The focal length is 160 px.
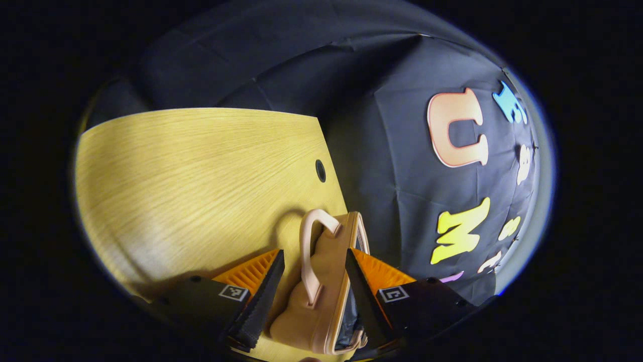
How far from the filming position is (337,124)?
0.41 metres

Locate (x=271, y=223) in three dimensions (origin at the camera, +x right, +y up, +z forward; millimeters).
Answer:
(-49, -45, 145)

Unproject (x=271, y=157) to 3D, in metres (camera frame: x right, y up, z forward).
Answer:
(-0.055, 0.033, 0.169)

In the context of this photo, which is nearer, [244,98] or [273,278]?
[273,278]

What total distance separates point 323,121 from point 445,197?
489mm

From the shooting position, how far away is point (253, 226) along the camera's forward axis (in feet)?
0.40

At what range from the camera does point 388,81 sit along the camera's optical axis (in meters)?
0.31

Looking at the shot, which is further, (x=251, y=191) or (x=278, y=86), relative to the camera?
(x=278, y=86)

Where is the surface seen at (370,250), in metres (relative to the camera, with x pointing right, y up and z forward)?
(0.205, -0.313, 0.578)

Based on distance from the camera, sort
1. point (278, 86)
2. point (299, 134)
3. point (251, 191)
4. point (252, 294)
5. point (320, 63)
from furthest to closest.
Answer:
point (278, 86) > point (320, 63) > point (299, 134) > point (251, 191) > point (252, 294)

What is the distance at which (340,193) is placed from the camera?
1.573 ft

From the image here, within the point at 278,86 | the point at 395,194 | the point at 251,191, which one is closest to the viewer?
the point at 251,191

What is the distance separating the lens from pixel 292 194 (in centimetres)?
19.9

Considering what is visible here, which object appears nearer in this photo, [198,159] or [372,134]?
[198,159]

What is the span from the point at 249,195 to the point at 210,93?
0.41m

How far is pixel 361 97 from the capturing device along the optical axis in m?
0.36

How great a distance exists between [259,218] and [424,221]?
561mm

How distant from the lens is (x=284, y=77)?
13.46 inches

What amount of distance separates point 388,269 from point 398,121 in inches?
16.14

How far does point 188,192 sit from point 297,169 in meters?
0.17

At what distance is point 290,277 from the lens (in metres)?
0.14

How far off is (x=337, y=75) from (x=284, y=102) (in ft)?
0.58

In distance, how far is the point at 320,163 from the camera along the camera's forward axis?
33.8cm
